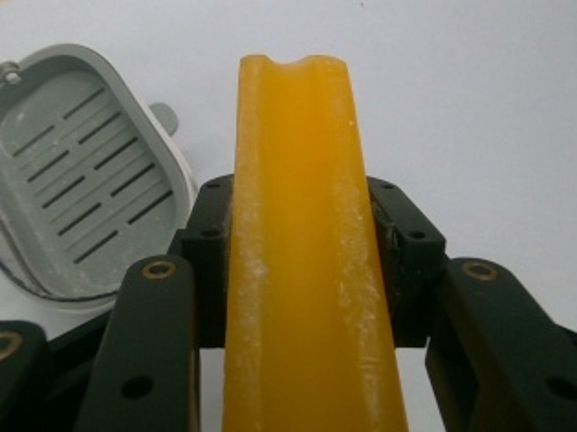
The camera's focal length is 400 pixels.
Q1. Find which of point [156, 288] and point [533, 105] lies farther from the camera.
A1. My answer is point [533, 105].

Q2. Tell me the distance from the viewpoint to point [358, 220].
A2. I'd say 3.4 inches.

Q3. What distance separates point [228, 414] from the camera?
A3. That's 2.5 inches.

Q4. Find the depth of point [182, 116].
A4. I'd estimate 9.3 inches.

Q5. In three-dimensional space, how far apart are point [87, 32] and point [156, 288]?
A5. The distance is about 9.5 inches.

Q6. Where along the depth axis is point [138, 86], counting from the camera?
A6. It's 9.4 inches away.

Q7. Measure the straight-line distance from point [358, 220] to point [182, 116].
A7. 7.1 inches

